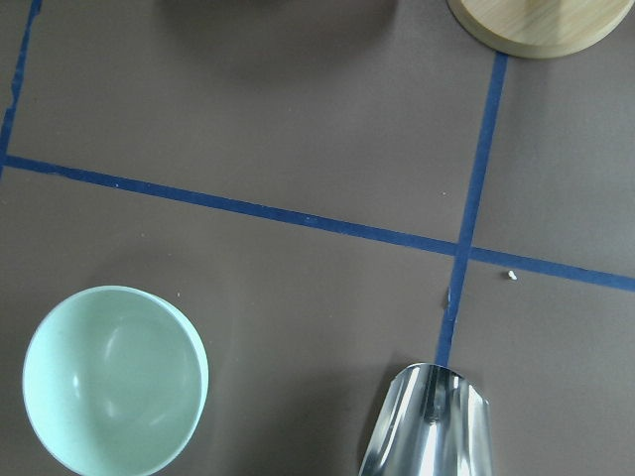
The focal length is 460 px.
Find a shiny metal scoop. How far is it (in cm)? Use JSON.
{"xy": [431, 431], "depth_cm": 33.0}
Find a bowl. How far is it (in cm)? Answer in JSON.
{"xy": [115, 374], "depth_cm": 36.8}
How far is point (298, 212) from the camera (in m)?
0.369
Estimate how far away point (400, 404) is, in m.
0.337
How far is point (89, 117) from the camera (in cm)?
39.2
